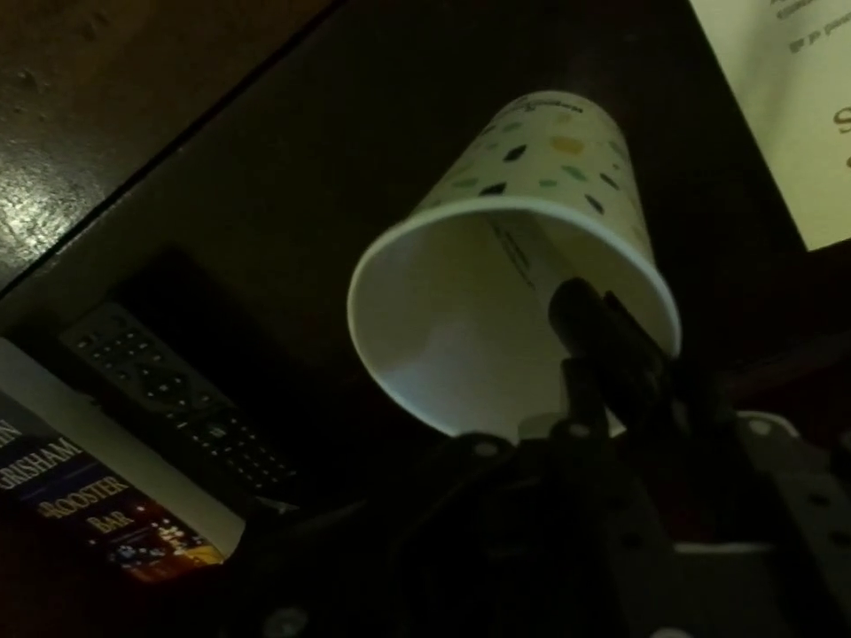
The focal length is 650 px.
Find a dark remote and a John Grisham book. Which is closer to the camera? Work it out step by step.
Dark remote: pixel (112, 342), depth ≈ 32.4 cm
John Grisham book: pixel (52, 455), depth ≈ 39.4 cm
Comparison: 32.4 < 39.4
Closer: dark remote
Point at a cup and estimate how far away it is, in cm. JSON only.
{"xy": [458, 346], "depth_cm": 21.0}
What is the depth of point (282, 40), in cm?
24.6
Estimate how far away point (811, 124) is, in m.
0.211
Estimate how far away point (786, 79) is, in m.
0.203
